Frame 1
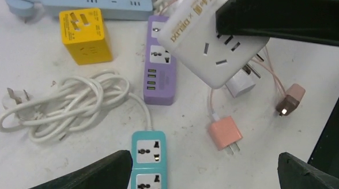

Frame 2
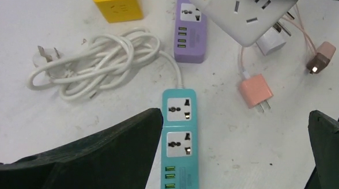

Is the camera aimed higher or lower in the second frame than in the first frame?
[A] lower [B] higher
A

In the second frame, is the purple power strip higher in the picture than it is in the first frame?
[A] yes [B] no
A

